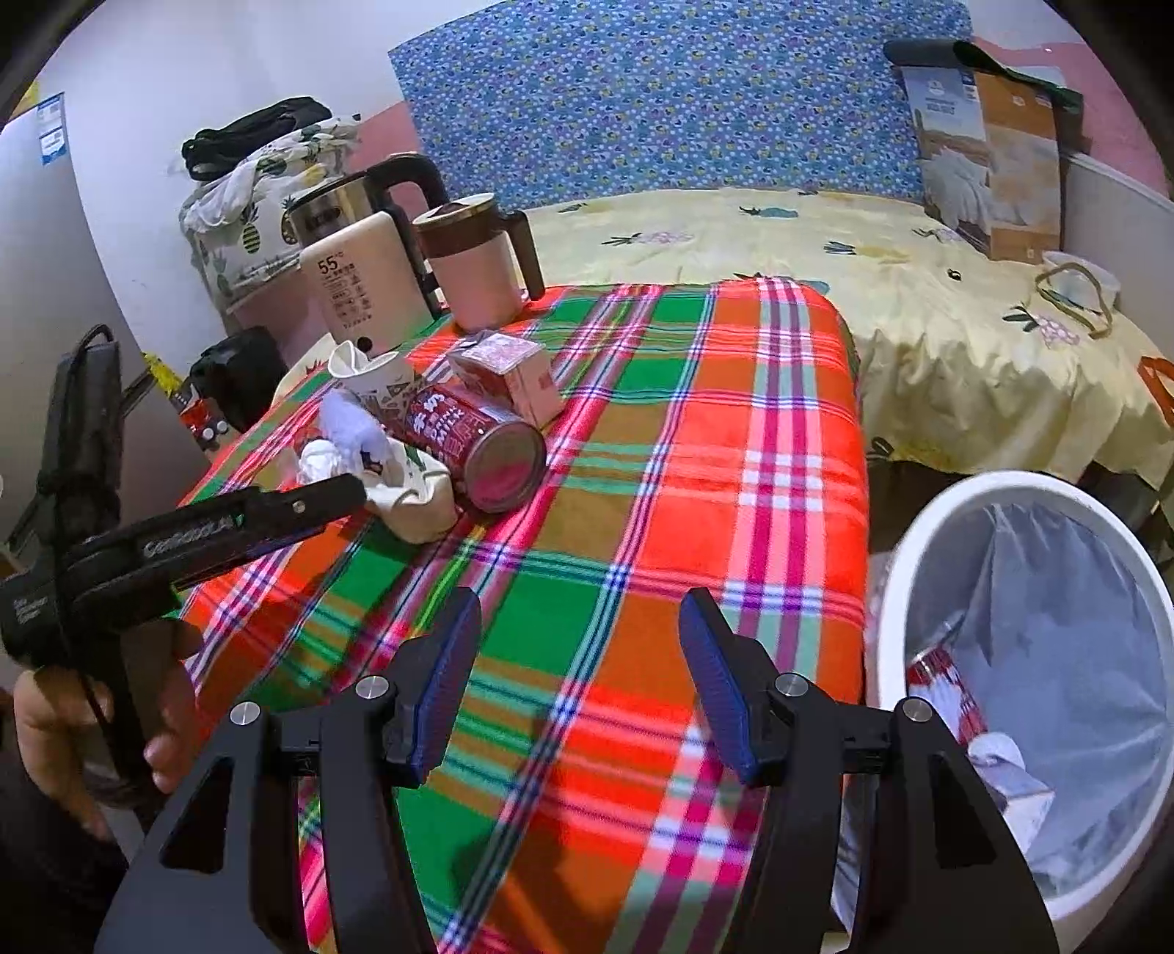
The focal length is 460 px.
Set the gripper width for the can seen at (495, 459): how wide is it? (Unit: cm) 4.2
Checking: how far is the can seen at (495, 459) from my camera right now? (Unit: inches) 8.8
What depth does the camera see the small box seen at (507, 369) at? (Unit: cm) 25.9
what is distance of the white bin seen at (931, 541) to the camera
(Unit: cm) 16.7
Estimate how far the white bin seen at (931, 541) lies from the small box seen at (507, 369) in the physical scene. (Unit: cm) 24.9
